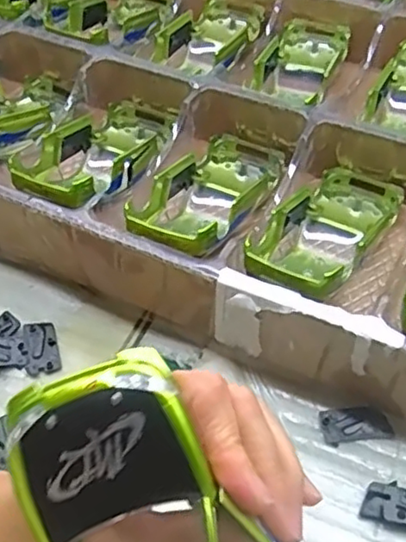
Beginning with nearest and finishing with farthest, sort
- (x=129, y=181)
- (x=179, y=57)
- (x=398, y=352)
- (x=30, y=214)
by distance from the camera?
(x=398, y=352)
(x=30, y=214)
(x=129, y=181)
(x=179, y=57)

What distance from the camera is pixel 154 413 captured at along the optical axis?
0.170 meters

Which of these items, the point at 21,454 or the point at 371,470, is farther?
the point at 371,470

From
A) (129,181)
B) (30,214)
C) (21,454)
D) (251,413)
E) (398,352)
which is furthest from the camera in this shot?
(129,181)

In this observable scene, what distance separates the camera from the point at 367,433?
30.8cm

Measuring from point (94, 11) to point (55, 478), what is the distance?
460 millimetres

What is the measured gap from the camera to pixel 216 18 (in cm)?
54.2

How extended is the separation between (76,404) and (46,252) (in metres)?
0.212

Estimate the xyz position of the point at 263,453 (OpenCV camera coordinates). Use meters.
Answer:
(0.018, 0.056, 0.190)

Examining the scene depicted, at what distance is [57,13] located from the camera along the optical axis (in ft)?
1.742

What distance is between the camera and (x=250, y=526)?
0.178 metres

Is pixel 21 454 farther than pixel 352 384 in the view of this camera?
No

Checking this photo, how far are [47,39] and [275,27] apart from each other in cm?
17.7

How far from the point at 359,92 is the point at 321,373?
9.38 inches

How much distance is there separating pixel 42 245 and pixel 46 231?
0.044ft

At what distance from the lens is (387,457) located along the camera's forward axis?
30.0 centimetres

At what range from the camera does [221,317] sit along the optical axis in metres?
0.319

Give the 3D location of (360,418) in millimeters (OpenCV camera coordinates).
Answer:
(78, 74, 313)

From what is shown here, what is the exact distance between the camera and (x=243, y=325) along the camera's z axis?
315mm

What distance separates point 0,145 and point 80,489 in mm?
305

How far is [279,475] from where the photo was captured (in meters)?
0.189

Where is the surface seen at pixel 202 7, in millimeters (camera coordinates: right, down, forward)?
(-1, -217, 537)

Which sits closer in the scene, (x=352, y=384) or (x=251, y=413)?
(x=251, y=413)
